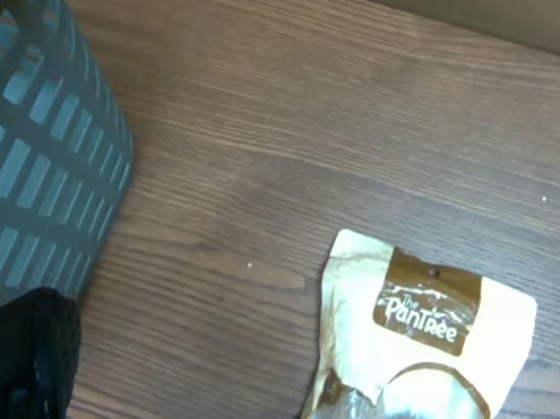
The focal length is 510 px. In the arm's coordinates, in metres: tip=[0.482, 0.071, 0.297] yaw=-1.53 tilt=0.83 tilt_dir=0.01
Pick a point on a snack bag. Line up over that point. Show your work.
Snack bag: pixel (428, 326)
Going straight down, the gripper lands at: (302, 335)
Gap right in the picture ≈ 0.086 m
Gap up in the picture ≈ 0.005 m
Picture right, in the arm's axes = (cos(yaw), sin(yaw)) = (cos(-1.53), sin(-1.53)) = (0.041, -0.999)
Picture up, in the arm's axes = (-sin(yaw), cos(yaw)) = (0.999, 0.041)
Move = gap right × picture right + gap up × picture up = 0.086 × (0.041, -0.999) + 0.005 × (0.999, 0.041) = (0.009, -0.086) m
Target = tip + move = (0.482, 0.071) + (0.009, -0.086) = (0.491, -0.015) m
Distance to move = √(0.009² + (-0.086)²) = 0.086 m
Lined up to begin with (within 0.02 m)? 0.086 ≥ 0.02, so no
